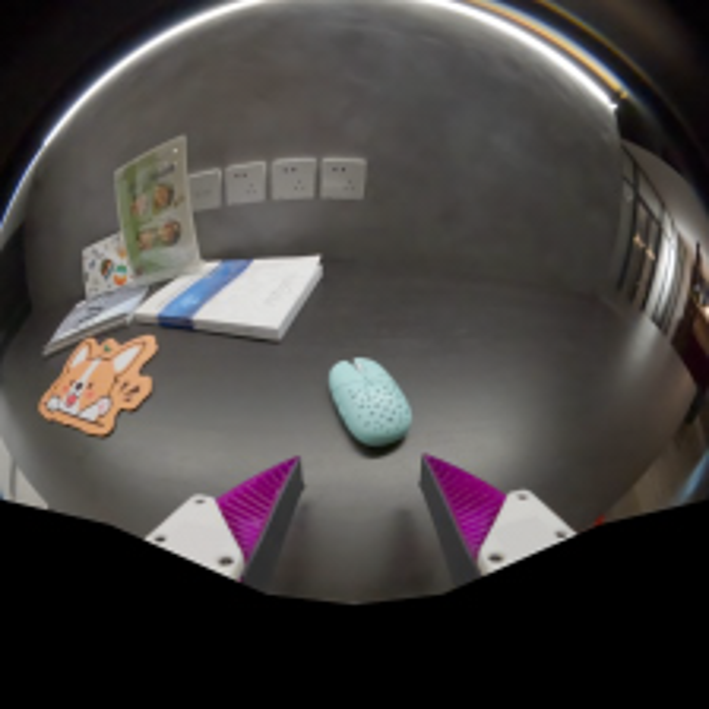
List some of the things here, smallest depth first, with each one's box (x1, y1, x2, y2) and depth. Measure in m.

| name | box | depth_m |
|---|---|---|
| light blue computer mouse | [329, 358, 411, 446] | 0.239 |
| green picture card | [114, 136, 199, 285] | 0.365 |
| white and blue book | [136, 256, 323, 342] | 0.392 |
| white wall socket | [190, 168, 222, 212] | 0.445 |
| white wall socket | [225, 161, 266, 206] | 0.463 |
| white wall socket | [272, 158, 317, 199] | 0.470 |
| white wall socket | [320, 158, 367, 199] | 0.480 |

